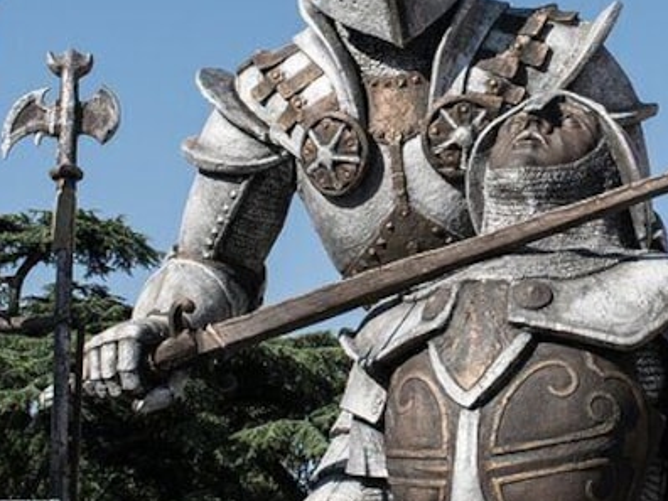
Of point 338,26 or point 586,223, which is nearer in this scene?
point 586,223

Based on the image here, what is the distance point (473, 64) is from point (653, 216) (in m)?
0.82

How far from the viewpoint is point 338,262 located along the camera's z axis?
17.4 ft

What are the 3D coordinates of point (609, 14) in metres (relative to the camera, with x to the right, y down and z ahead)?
(0.86, -0.73, 5.17)

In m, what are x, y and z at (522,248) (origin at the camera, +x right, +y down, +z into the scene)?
(0.48, 0.00, 4.34)

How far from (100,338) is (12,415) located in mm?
18354

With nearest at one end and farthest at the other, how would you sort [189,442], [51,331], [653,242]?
1. [653,242]
2. [51,331]
3. [189,442]

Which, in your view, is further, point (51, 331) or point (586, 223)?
point (51, 331)

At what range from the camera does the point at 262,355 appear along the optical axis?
79.1 ft

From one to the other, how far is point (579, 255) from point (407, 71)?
4.12 feet

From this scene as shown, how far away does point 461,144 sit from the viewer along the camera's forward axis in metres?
5.03

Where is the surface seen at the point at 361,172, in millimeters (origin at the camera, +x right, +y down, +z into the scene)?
(84, -236, 5134)

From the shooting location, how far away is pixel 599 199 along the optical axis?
13.5 ft

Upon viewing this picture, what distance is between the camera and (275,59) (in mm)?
5512

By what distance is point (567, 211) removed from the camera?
4128 mm

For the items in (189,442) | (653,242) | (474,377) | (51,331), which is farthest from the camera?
(189,442)

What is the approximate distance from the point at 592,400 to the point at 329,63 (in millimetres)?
1754

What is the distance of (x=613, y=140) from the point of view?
443 centimetres

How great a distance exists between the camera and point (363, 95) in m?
5.32

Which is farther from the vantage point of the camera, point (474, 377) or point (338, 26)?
point (338, 26)

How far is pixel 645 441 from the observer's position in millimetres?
4107

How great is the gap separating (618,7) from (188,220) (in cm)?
153

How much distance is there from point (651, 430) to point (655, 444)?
2.3 inches
